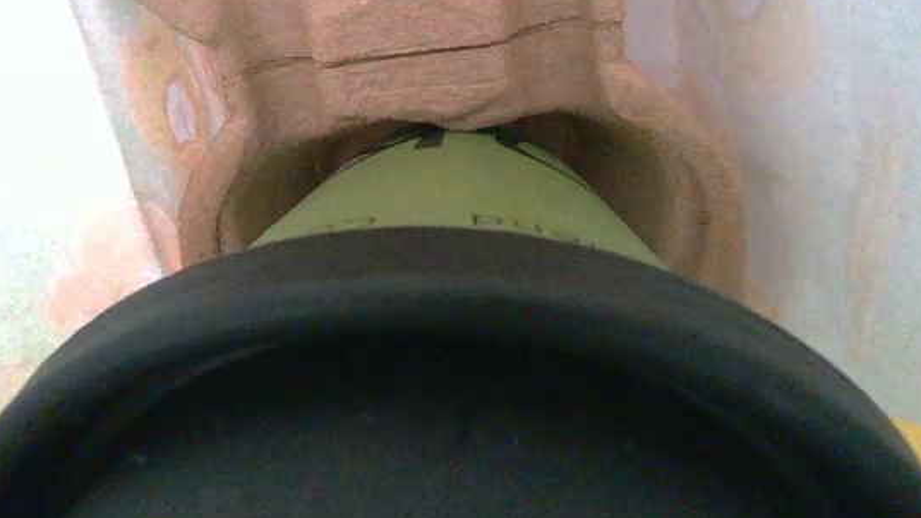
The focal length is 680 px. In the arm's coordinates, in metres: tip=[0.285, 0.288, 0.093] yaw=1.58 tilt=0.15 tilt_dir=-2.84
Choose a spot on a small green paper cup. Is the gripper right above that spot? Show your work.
Small green paper cup: pixel (448, 196)
Spot straight below the gripper: (435, 210)
Gap right in the image ~ 0.003 m
Gap up in the image ~ 0.031 m
Image right, in the arm's axes = (cos(yaw), sin(yaw)) = (cos(1.58), sin(1.58)) = (-0.009, 1.000)
Image up, in the arm's axes = (-sin(yaw), cos(yaw)) = (-1.000, -0.009)
Move = gap right * image right + gap up * image up = 0.003 * (-0.009, 1.000) + 0.031 * (-1.000, -0.009) = (-0.031, 0.003) m
New position = tip + move = (0.285, 0.288) + (-0.031, 0.003) = (0.254, 0.291) m
Distance to move = sqrt((-0.031)**2 + 0.003**2) = 0.031 m
Lined up (within 0.02 m)? 0.031 >= 0.02, so no
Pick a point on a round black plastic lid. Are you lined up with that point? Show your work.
Round black plastic lid: pixel (422, 429)
Spot straight below the gripper: (435, 210)
Gap right in the image ~ 0.001 m
Gap up in the image ~ 0.025 m, after correcting for the viewing angle (in raw pixels, the point is below the landing spot)
Image right, in the arm's axes = (cos(yaw), sin(yaw)) = (cos(1.58), sin(1.58)) = (-0.009, 1.000)
Image up, in the arm's axes = (-sin(yaw), cos(yaw)) = (-1.000, -0.009)
Move = gap right * image right + gap up * image up = 0.001 * (-0.009, 1.000) + 0.025 * (-1.000, -0.009) = (-0.025, 0.001) m
New position = tip + move = (0.285, 0.288) + (-0.025, 0.001) = (0.260, 0.289) m
Distance to move = sqrt((-0.025)**2 + 0.001**2) = 0.025 m
Lined up (within 0.02 m)? 0.025 >= 0.02, so no
